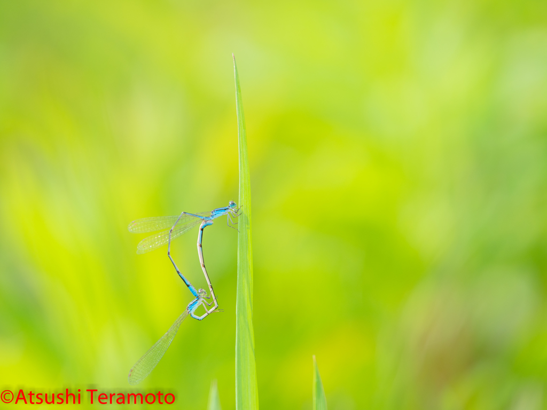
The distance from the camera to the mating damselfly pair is 12.3 cm.
